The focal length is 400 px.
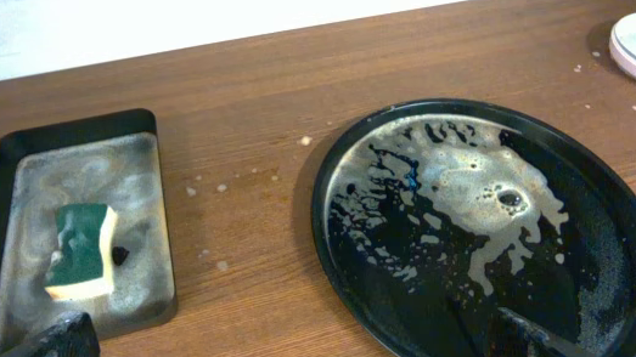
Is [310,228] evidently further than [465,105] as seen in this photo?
No

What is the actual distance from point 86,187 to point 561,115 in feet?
2.05

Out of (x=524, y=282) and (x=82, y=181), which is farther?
(x=82, y=181)

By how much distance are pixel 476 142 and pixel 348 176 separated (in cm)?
17.7

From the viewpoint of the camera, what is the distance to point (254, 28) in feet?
2.10

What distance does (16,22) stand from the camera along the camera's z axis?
51.2cm

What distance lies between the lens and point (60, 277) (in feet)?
1.14

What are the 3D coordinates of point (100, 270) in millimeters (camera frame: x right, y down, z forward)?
(-207, 87, 359)

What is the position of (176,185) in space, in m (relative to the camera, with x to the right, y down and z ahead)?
(-0.169, 0.008, 0.461)

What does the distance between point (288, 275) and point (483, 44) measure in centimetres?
50.2

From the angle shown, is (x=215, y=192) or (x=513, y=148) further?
(x=513, y=148)

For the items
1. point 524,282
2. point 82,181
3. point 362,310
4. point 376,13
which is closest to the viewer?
point 362,310

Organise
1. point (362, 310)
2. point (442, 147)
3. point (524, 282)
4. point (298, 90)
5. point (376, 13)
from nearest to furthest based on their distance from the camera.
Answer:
1. point (362, 310)
2. point (524, 282)
3. point (442, 147)
4. point (298, 90)
5. point (376, 13)

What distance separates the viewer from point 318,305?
1.257 ft

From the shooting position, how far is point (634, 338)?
370mm

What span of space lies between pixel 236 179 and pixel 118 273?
166 mm

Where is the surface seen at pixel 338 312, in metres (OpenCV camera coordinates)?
(0.019, 0.131, 0.380)

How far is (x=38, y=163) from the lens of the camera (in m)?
0.46

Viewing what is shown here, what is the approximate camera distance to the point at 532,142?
0.52 m

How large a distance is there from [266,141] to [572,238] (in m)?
0.37

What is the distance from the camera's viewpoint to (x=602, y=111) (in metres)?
0.57

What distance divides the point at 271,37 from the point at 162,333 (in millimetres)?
478

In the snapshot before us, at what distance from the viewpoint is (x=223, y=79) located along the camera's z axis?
22.76 inches
